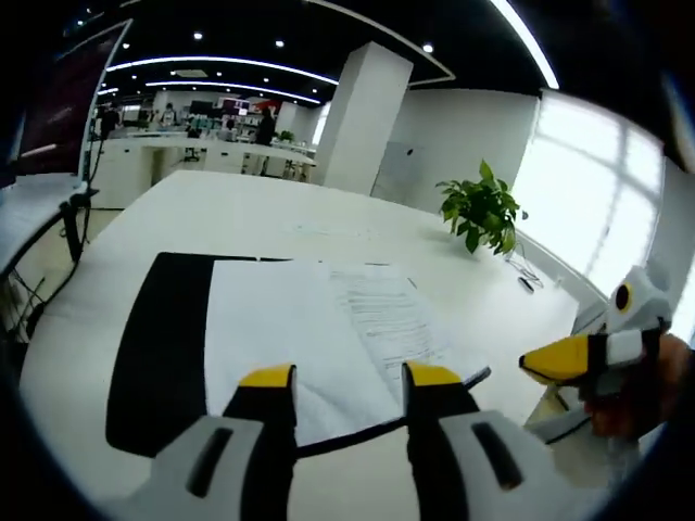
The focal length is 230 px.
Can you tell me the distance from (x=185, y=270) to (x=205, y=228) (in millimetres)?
161

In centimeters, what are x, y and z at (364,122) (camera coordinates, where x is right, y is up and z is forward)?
(18.0, 176.4, 253.6)

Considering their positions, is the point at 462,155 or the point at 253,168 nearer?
the point at 462,155

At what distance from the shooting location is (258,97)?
5.240 metres

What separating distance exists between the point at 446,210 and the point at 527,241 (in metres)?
1.711

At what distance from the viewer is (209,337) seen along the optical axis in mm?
209

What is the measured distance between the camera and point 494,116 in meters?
2.057

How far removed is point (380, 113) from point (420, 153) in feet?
3.138

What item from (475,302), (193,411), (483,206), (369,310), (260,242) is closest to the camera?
(193,411)

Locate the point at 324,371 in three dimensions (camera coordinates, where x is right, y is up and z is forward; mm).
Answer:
(-27, -118, 220)

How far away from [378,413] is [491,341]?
0.307 meters

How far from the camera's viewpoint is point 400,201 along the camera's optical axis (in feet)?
11.478

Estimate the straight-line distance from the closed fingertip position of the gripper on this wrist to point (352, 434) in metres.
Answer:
0.118

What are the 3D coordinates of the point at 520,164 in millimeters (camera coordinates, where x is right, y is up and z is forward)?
(1904, 1072, 1861)

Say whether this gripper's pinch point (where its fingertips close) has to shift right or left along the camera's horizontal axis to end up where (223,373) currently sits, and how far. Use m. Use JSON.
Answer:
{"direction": "left", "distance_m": 0.128}

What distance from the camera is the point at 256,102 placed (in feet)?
17.437

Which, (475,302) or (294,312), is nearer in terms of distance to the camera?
(294,312)

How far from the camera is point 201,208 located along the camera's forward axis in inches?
19.07

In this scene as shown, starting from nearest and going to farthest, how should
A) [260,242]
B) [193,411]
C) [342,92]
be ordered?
[193,411]
[260,242]
[342,92]

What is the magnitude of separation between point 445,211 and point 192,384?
985 millimetres

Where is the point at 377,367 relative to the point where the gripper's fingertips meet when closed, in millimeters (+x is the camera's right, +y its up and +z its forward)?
(28, -65, 128)

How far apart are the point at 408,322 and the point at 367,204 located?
0.805 metres

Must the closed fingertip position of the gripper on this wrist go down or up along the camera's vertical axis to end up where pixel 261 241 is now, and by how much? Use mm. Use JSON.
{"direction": "up", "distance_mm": 97}

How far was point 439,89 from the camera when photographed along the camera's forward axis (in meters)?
2.774

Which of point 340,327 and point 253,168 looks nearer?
point 340,327

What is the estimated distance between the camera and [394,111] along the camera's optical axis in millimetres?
2588

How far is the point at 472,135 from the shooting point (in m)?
2.370
